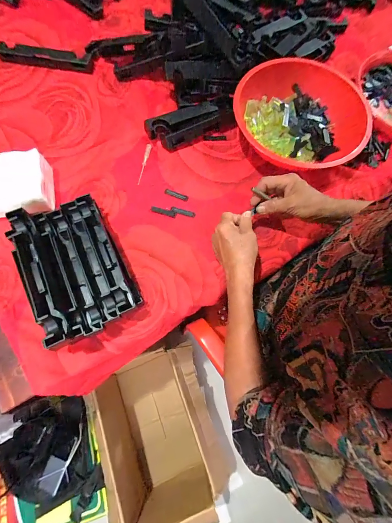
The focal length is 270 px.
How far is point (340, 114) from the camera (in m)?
0.49
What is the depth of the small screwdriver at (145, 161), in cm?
50.2
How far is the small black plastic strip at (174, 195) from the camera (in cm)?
48.7
